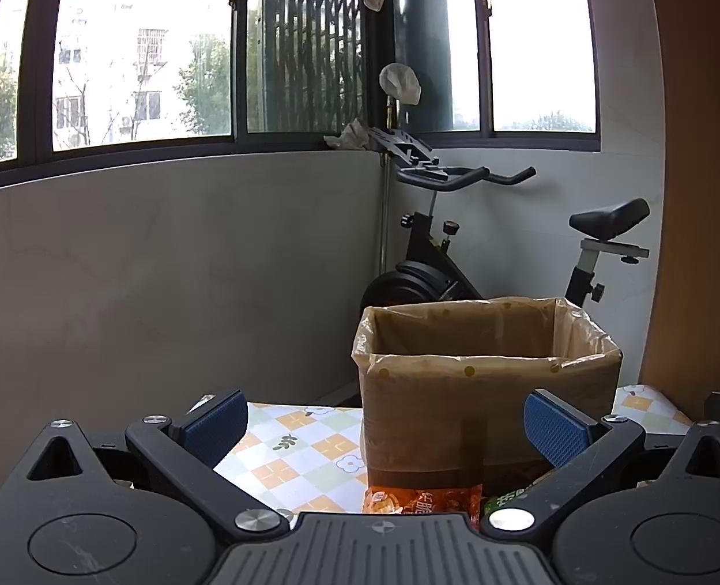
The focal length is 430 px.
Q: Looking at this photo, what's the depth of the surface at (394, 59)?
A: 183.4 cm or so.
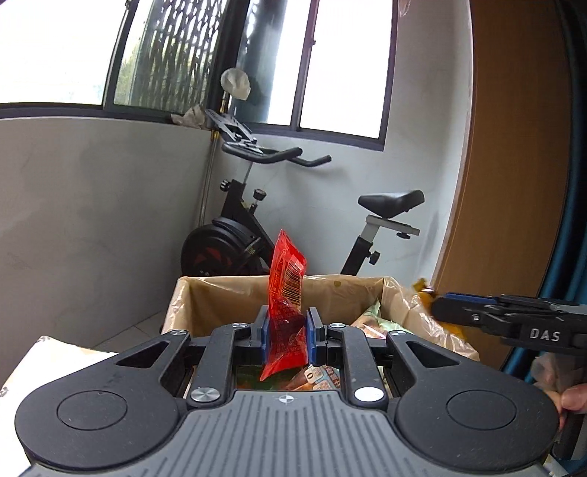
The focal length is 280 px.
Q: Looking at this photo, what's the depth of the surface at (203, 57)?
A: 142.5 cm or so.
